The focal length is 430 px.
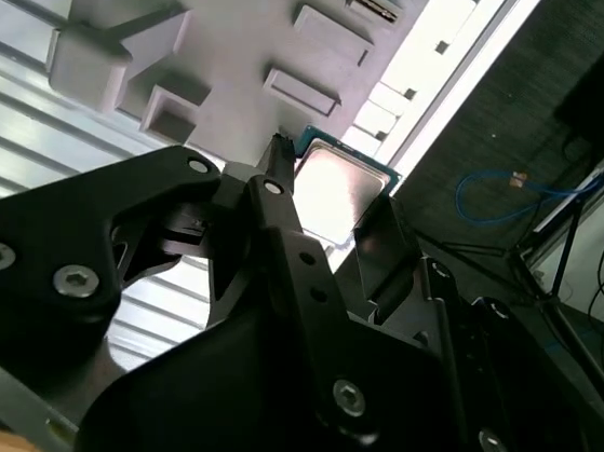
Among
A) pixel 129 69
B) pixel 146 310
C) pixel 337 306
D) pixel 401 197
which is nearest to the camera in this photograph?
pixel 337 306

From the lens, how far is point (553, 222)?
114.9 centimetres

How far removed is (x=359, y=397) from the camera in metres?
0.066

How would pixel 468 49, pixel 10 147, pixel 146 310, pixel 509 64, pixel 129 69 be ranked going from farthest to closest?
pixel 509 64, pixel 146 310, pixel 10 147, pixel 468 49, pixel 129 69

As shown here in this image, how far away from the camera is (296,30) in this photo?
0.980ft

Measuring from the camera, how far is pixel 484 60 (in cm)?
31.5

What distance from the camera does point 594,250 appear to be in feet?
4.188

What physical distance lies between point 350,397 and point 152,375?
0.029 meters

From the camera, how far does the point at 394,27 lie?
0.276 m

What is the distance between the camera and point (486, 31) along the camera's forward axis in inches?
12.00

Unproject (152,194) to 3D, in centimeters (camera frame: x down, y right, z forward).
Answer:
(-0.7, -3.2, 9.2)

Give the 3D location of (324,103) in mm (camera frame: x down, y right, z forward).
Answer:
(-93, 17, 320)

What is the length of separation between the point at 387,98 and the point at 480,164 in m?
1.060

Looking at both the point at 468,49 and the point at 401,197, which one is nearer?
the point at 468,49

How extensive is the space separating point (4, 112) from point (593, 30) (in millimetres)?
1283

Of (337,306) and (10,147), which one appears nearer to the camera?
(337,306)

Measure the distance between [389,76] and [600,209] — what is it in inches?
46.04

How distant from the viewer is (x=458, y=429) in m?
0.071

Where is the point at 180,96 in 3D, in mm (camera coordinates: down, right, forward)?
(-89, -83, 292)

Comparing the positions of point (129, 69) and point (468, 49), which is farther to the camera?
point (468, 49)

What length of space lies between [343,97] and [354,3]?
0.236 ft

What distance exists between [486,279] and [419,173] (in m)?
0.490

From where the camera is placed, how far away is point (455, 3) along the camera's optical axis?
29.5 centimetres
